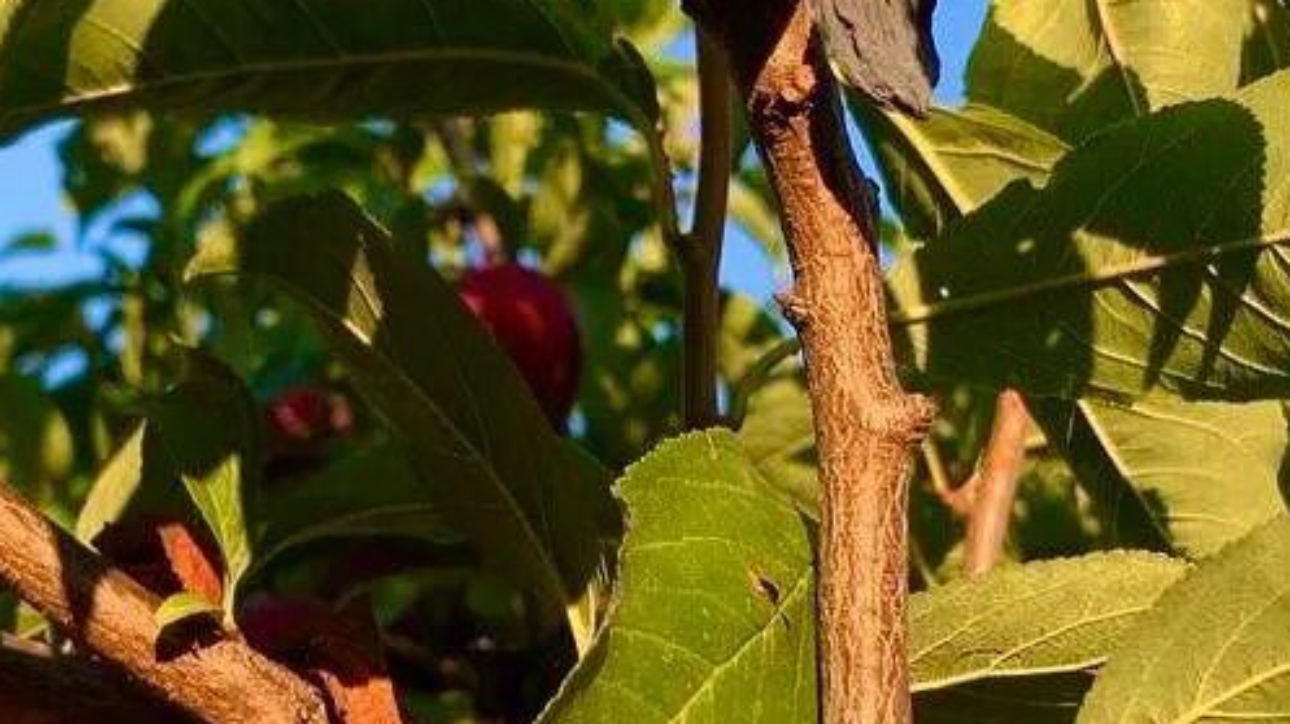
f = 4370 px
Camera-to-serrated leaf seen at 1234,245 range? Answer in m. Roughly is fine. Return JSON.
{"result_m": 0.47}
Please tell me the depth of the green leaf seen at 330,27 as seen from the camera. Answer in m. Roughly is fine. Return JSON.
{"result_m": 0.51}
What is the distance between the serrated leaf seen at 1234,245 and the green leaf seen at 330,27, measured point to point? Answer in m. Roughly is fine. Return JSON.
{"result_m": 0.11}
